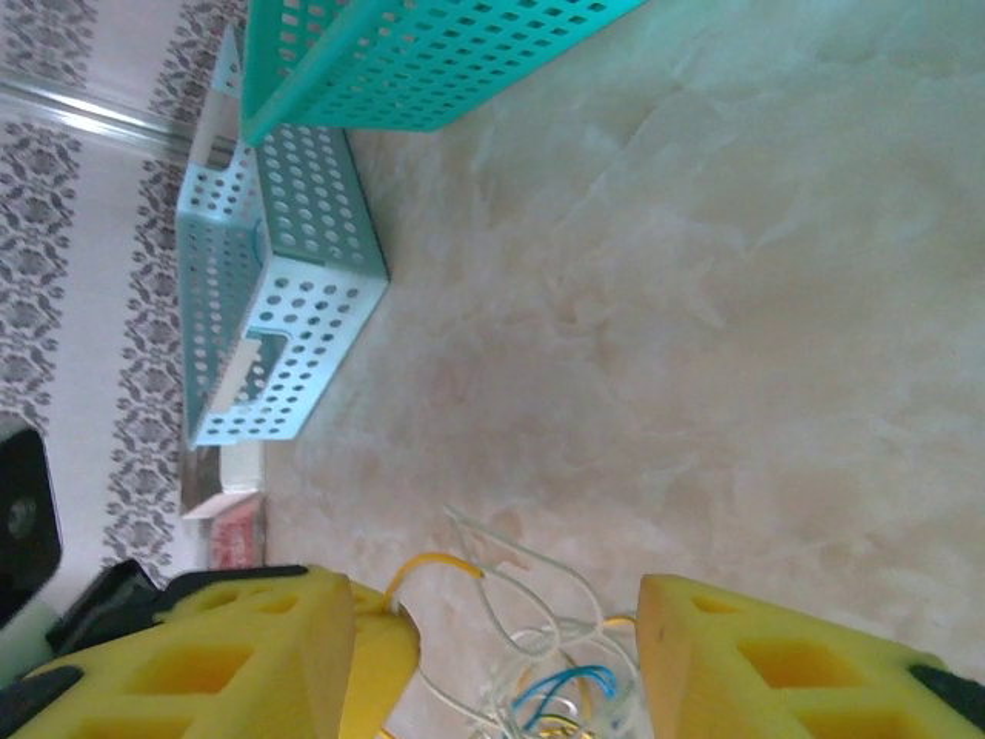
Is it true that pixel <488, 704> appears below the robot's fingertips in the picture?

yes

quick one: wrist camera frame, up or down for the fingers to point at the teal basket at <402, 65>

up

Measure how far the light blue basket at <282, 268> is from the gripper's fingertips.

~29.9 centimeters

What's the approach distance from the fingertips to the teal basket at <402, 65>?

~23.3 centimeters

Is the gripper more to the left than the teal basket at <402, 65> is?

no

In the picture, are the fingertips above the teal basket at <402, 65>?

no

